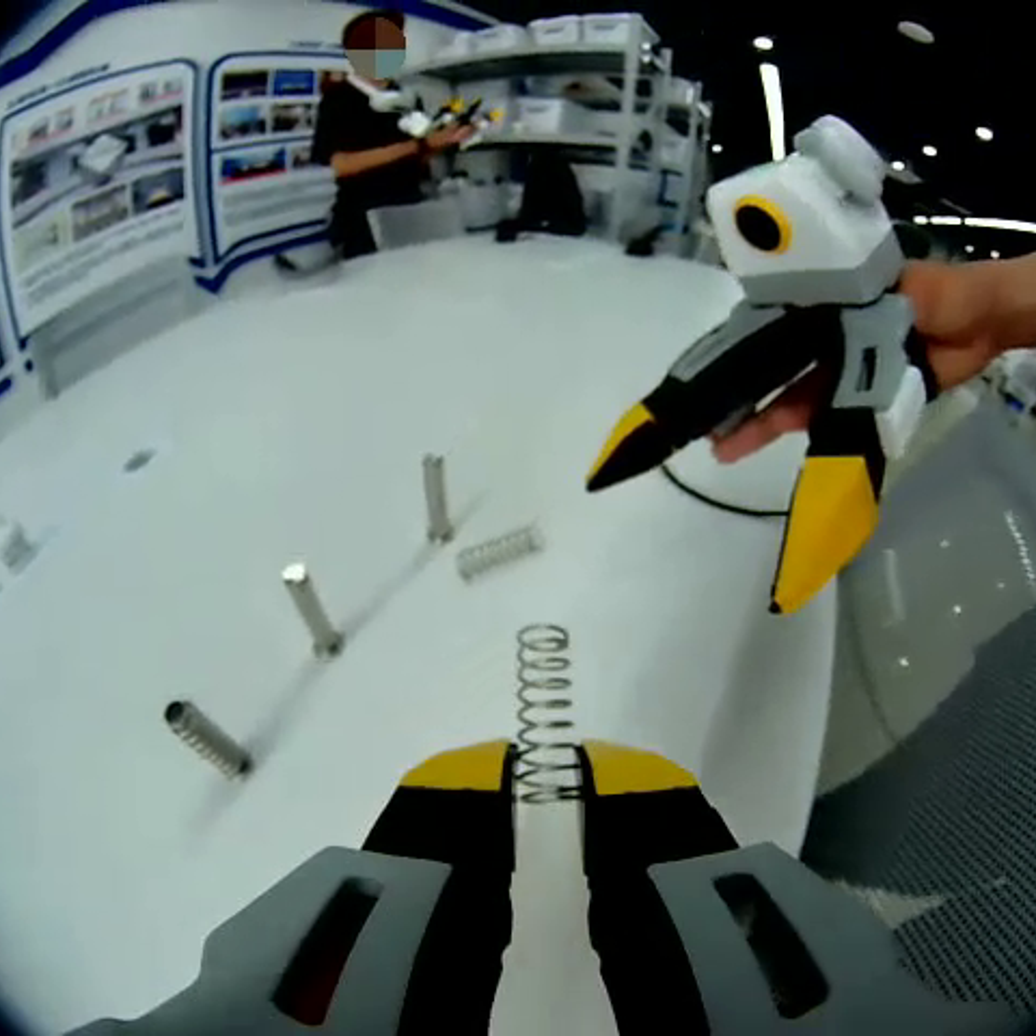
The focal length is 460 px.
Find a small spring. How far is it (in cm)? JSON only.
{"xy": [516, 544], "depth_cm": 26.6}
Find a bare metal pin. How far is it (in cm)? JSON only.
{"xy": [329, 642], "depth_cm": 20.6}
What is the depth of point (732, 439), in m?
0.209
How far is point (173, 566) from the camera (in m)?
0.240
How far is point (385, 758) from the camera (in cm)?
17.6
